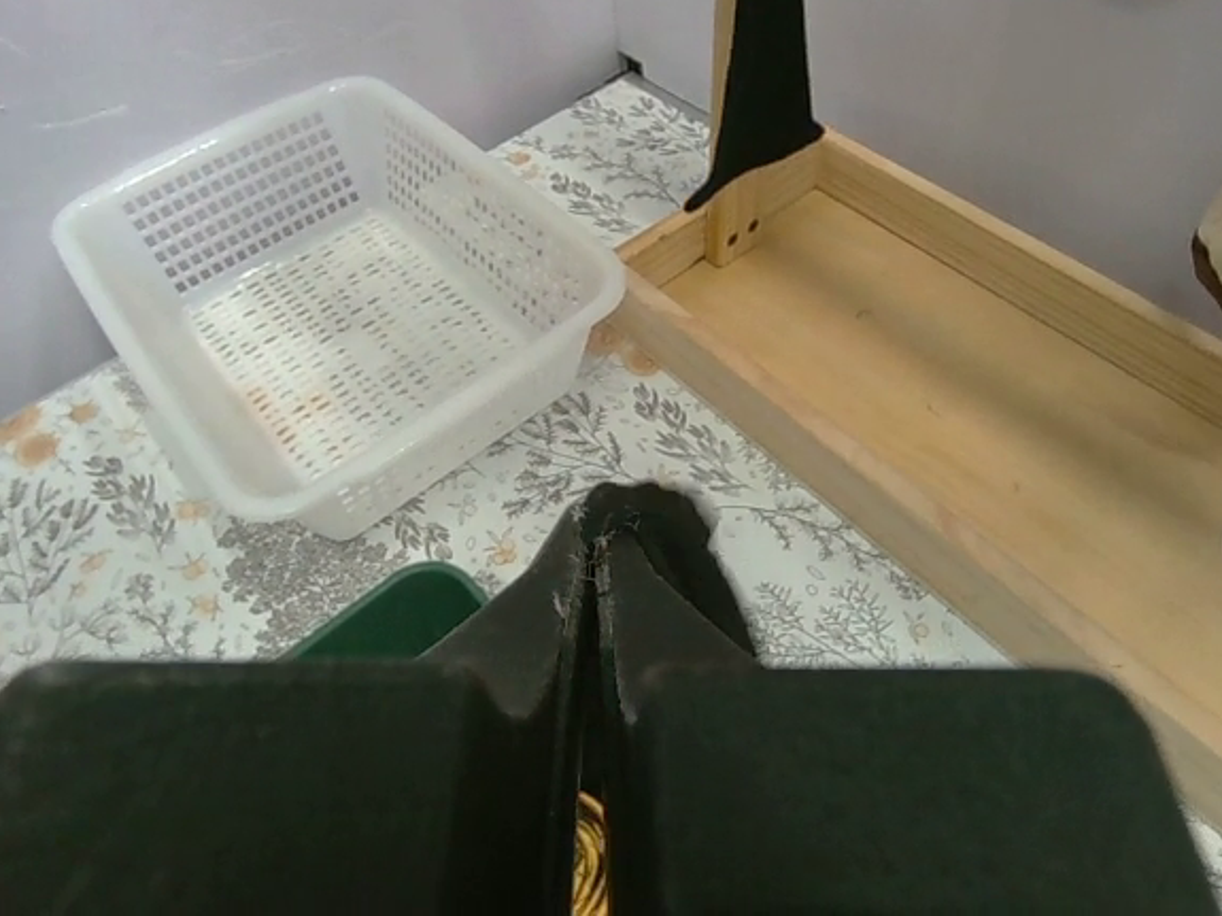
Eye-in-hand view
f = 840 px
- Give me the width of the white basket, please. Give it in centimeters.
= 26.6
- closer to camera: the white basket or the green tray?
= green tray
